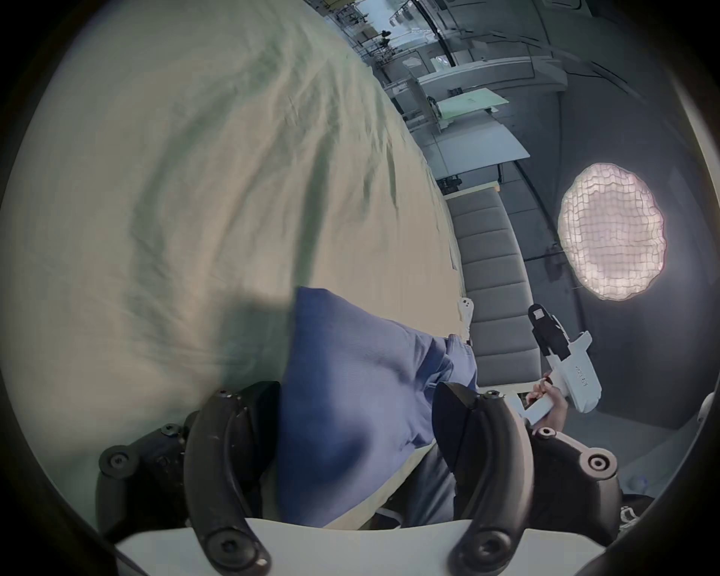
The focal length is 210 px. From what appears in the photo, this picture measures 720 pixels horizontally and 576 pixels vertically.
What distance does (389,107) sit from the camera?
0.518m

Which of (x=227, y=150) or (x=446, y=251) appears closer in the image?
(x=227, y=150)

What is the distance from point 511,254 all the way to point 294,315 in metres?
1.166

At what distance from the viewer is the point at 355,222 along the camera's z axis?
182mm

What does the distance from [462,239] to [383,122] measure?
907 mm

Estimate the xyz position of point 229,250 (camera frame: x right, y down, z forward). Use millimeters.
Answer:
(-59, -18, 85)

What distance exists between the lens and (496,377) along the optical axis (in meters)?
0.797

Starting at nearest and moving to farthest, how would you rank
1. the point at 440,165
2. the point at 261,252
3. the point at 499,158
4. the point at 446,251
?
the point at 261,252, the point at 446,251, the point at 499,158, the point at 440,165

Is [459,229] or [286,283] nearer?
[286,283]

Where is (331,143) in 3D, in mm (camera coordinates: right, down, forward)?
(-27, -138, 172)

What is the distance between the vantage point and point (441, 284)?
1.627ft

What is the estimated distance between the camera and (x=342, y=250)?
159mm

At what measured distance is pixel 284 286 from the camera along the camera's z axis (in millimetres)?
110

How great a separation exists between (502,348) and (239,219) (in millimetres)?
1072

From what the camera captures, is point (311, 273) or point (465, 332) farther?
point (465, 332)

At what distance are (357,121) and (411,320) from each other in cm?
28.3

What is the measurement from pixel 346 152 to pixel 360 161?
0.097 feet

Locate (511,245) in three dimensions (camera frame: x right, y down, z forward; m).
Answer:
(0.796, -0.227, 0.932)

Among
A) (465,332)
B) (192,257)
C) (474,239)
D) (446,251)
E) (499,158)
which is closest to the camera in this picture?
(192,257)

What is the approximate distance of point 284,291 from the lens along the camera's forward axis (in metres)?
0.110

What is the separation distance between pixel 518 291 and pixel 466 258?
1.082ft

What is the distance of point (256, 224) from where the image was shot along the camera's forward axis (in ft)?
0.326

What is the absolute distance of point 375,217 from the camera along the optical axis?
0.222m
